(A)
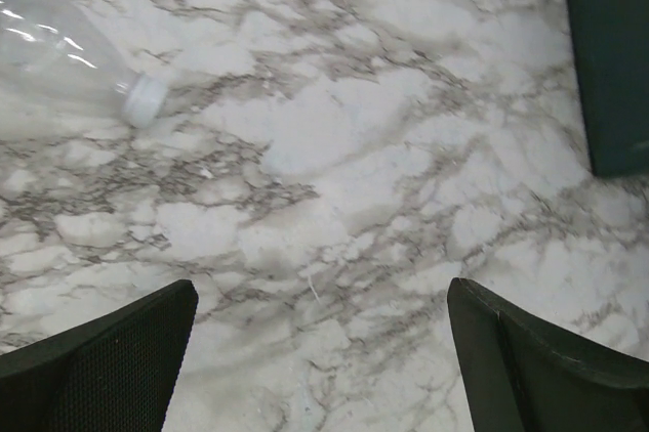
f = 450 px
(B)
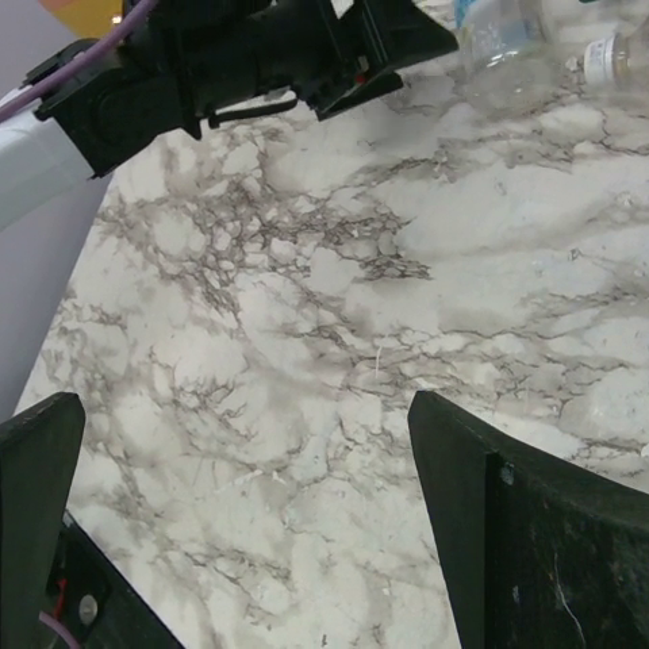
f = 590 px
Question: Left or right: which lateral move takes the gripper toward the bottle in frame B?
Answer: right

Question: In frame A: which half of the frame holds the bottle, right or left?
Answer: left

